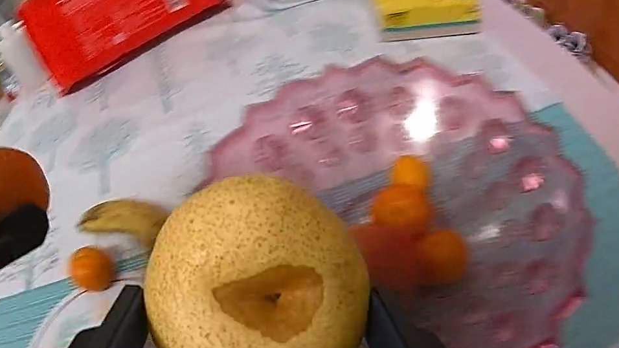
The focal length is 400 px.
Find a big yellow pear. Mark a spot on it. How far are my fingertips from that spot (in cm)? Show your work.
Where the fingertips would meet: at (259, 295), depth ≈ 12.9 cm
Big yellow pear: at (256, 288), depth ≈ 9.9 cm
Forward = object depth - fingertip depth = 9.9 - 12.9 = -3.0 cm
Right of the fingertips ≈ -0.1 cm
Down from the fingertips ≈ -1.0 cm
Straight-line distance = √(forward² + right² + down²) = √((-3.0)² + (-0.1)² + (-1.0)²) = 3.2 cm
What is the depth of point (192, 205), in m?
0.11
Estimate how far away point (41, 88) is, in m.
0.60
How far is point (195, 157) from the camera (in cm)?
39.8
